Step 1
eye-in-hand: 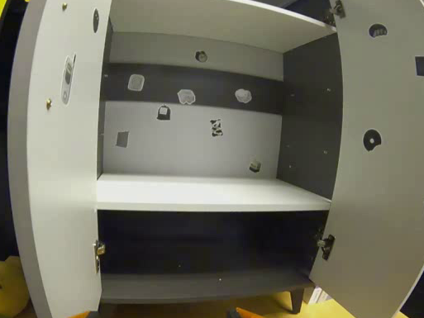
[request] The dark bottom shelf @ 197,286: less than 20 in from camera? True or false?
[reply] true
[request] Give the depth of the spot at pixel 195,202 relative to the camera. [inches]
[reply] 16.4 in
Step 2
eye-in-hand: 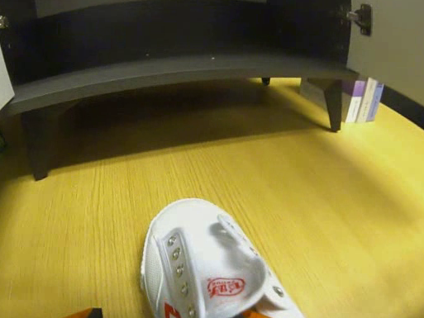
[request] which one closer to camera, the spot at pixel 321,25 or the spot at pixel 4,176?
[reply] the spot at pixel 4,176
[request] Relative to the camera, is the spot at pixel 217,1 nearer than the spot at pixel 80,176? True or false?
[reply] false
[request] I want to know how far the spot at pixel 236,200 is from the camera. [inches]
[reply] 10.4 in
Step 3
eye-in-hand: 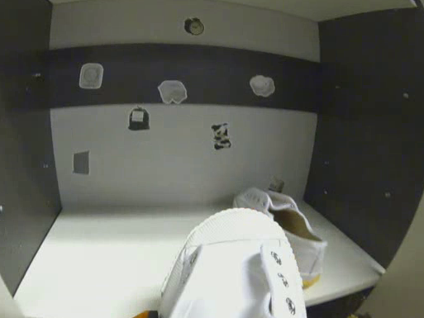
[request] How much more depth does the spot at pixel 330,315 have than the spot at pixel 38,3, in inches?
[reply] 4.5 in
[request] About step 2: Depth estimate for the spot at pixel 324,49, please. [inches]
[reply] 15.5 in
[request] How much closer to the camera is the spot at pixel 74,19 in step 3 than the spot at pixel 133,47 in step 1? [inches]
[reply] 10.9 in
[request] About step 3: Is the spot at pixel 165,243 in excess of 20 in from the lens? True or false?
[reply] false
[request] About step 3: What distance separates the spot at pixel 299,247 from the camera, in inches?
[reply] 10.1 in
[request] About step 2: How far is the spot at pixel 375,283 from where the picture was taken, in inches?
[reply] 7.2 in
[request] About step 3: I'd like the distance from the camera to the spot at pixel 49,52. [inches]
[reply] 12.9 in
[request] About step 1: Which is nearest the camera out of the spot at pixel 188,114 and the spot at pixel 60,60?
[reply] the spot at pixel 60,60
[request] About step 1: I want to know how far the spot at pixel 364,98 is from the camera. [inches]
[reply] 17.1 in
